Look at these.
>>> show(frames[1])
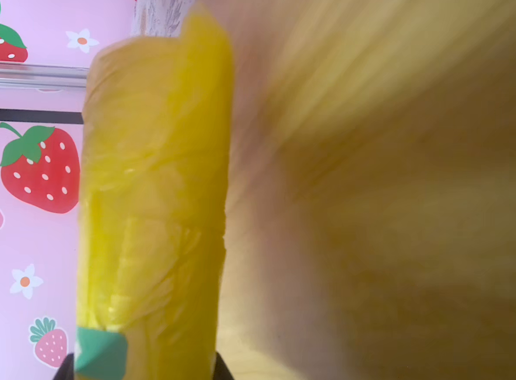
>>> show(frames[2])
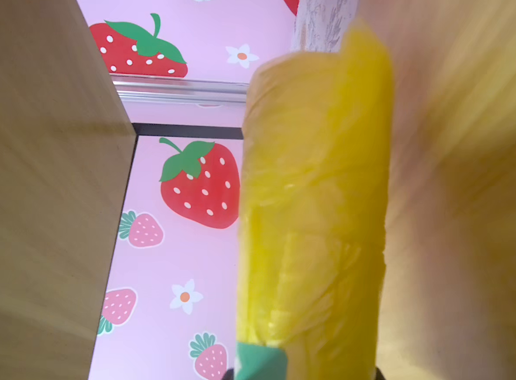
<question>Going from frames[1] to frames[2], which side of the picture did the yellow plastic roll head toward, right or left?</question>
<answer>right</answer>
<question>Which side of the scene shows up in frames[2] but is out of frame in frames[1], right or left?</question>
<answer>left</answer>
